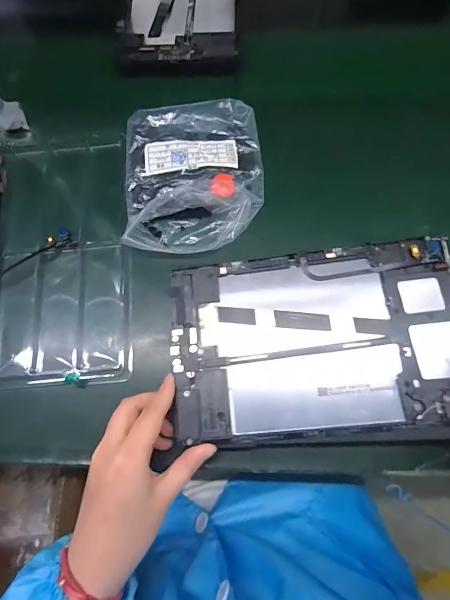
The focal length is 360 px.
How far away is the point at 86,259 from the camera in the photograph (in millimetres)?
357

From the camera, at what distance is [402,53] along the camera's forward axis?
59.7 centimetres

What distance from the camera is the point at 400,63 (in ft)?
1.973

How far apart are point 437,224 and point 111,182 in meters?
0.497

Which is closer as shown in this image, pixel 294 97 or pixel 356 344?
pixel 356 344

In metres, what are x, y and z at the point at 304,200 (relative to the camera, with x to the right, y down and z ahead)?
(0.154, -0.195, 0.701)

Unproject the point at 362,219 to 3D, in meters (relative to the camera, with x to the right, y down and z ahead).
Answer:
(0.251, -0.149, 0.659)

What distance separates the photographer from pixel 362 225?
0.659m

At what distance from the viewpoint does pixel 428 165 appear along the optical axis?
23.33 inches

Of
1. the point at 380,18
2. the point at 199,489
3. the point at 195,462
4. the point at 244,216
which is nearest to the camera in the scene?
the point at 195,462

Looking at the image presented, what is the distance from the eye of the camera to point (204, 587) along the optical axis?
1.031ft

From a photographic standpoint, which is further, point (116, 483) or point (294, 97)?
point (294, 97)

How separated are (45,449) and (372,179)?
0.643 m

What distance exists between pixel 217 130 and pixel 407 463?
367 millimetres

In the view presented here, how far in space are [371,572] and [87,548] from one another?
296mm

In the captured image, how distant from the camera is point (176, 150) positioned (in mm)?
372

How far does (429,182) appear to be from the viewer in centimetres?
59.2

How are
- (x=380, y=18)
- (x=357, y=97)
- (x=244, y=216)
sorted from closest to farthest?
(x=244, y=216) < (x=357, y=97) < (x=380, y=18)

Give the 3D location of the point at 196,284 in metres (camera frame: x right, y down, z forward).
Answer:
(-0.026, -0.014, 0.319)

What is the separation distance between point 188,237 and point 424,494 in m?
0.952

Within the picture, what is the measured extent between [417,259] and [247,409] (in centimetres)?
18.7

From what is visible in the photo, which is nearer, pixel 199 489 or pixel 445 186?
pixel 199 489

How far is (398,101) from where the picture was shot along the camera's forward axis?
2.005 feet
